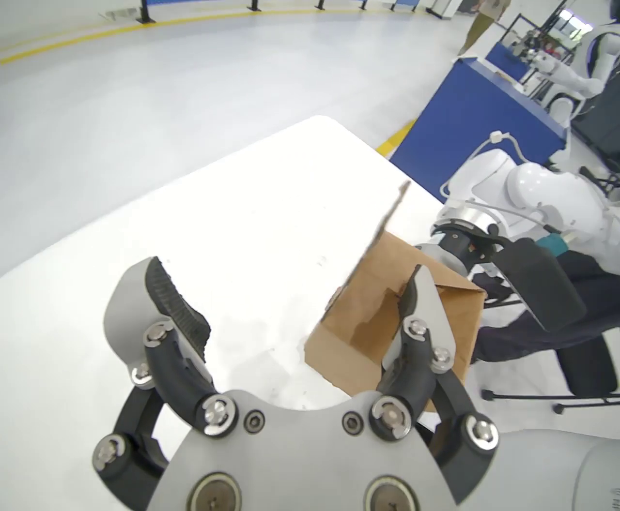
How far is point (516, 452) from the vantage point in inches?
10.85

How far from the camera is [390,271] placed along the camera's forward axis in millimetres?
149

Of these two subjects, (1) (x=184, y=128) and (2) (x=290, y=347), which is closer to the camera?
(2) (x=290, y=347)

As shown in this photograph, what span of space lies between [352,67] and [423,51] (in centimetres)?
207.4

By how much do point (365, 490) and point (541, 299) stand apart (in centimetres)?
19.0

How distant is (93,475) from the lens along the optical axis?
23.4cm

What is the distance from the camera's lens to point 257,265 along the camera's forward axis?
0.41 m

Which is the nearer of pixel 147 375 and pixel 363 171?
pixel 147 375

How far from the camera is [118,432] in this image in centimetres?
6.6

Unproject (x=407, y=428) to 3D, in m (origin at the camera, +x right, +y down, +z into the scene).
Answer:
(0.026, 0.042, 0.055)

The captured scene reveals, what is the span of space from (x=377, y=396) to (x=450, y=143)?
4.995ft

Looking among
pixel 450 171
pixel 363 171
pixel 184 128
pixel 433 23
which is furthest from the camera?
pixel 433 23

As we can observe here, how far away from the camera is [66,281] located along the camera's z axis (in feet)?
1.03

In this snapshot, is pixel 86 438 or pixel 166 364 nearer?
pixel 166 364

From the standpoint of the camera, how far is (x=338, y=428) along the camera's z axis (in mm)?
57

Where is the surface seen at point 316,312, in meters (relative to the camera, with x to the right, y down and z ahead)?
(0.028, 0.090, 0.402)

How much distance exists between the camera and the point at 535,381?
1220mm

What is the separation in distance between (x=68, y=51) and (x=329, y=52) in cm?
245.6

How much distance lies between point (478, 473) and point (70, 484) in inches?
15.91

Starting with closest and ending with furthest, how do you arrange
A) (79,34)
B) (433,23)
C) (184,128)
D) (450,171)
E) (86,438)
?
(86,438)
(450,171)
(184,128)
(79,34)
(433,23)

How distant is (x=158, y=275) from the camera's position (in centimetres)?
9.8

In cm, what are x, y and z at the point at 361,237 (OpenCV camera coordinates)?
(13.3, -5.0, 50.5)

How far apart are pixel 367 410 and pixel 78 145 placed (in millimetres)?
1819
